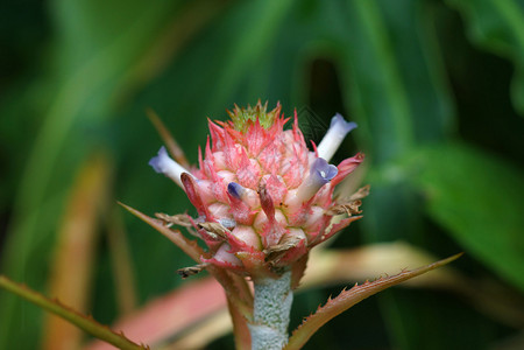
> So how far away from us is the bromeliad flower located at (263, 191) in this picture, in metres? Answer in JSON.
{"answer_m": 0.233}
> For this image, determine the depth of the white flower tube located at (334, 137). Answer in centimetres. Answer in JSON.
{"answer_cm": 26.2}
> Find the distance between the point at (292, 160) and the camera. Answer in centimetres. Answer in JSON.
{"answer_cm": 24.8}
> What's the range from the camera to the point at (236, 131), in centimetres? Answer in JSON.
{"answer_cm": 25.2}
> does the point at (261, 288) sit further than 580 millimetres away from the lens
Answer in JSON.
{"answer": false}
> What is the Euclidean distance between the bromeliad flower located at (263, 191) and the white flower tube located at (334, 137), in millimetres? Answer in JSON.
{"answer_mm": 39}
